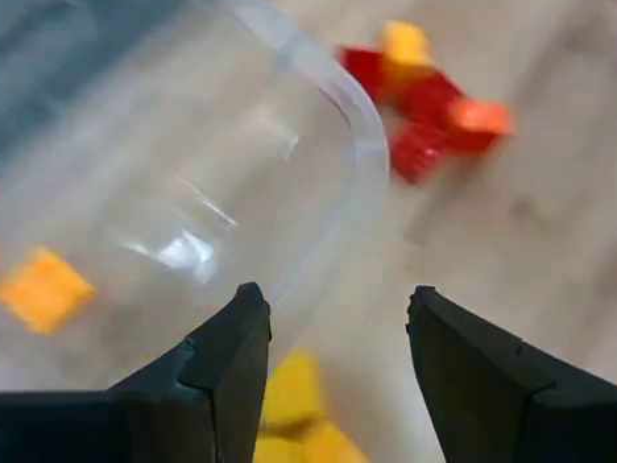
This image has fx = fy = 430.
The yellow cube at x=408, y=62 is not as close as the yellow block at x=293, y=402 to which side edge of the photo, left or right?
left

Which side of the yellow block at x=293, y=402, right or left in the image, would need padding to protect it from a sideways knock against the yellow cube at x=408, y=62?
right

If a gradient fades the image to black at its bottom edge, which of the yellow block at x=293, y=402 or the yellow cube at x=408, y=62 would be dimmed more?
the yellow block

